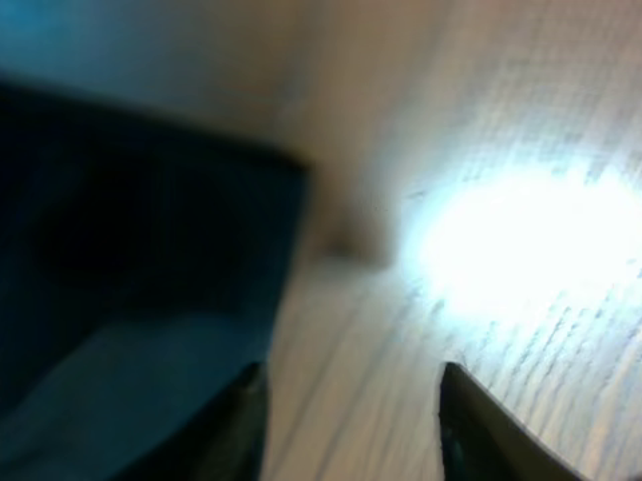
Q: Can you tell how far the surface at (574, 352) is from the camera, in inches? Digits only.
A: 4.9
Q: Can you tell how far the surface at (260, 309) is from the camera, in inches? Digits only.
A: 4.8
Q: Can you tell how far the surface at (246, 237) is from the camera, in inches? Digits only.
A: 4.5
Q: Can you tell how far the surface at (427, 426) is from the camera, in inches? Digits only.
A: 5.5
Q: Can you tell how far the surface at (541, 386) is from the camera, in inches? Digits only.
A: 5.2
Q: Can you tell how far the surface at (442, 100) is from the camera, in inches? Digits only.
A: 3.9
